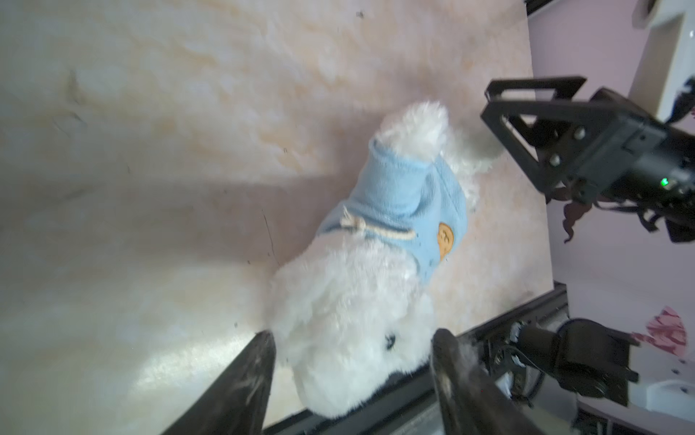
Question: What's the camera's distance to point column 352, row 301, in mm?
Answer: 130mm

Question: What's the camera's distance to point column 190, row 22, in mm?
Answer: 202mm

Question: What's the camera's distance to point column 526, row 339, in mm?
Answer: 411mm

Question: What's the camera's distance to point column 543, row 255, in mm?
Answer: 540mm

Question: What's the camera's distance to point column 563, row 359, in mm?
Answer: 360mm

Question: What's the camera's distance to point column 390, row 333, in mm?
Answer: 133mm

